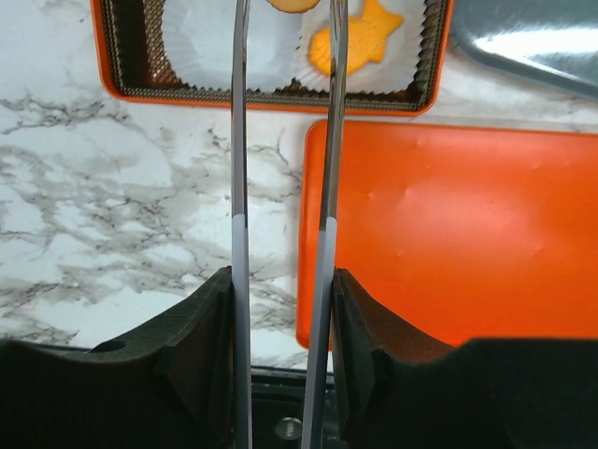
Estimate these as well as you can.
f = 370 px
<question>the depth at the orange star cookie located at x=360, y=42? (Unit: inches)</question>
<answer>Around 9.2 in.</answer>
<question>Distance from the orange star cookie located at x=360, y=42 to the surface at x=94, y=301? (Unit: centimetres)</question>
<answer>31.5 cm</answer>
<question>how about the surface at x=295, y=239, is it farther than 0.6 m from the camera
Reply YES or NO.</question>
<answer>NO</answer>
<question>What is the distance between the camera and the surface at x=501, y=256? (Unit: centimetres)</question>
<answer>Approximately 30.6 cm.</answer>
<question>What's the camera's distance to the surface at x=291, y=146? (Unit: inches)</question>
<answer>That's 11.0 in.</answer>
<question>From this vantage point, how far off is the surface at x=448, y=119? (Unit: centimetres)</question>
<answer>Estimated at 26.9 cm.</answer>
